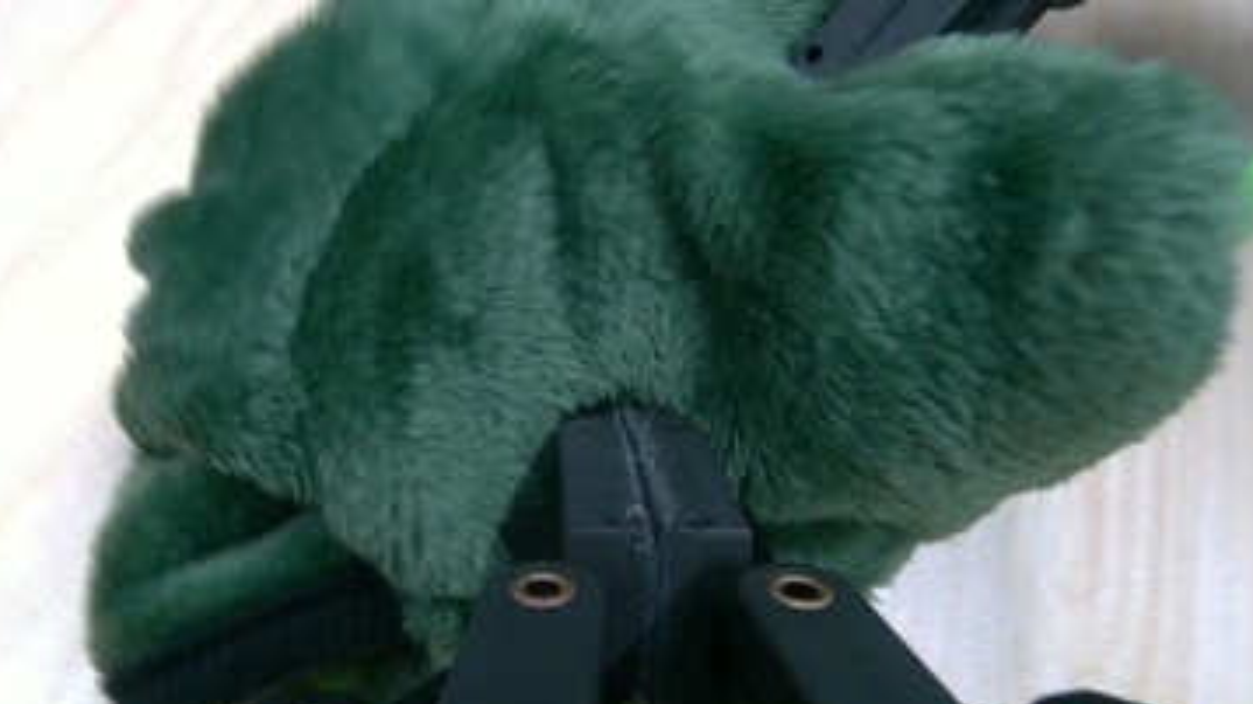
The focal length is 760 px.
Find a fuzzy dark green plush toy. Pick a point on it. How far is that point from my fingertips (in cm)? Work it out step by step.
Where the fingertips would meet: pixel (625, 464), depth: about 11.2 cm
Fuzzy dark green plush toy: pixel (533, 211), depth: about 10.0 cm
Forward = object depth - fingertip depth = 10.0 - 11.2 = -1.2 cm
Right of the fingertips: about -1.3 cm
Down from the fingertips: about -3.4 cm
Straight-line distance = sqrt(forward^2 + right^2 + down^2) = sqrt((-1.2)^2 + (-1.3)^2 + (-3.4)^2) = 3.8 cm
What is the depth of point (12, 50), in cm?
17.8
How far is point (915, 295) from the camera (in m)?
0.09
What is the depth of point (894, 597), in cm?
14.0
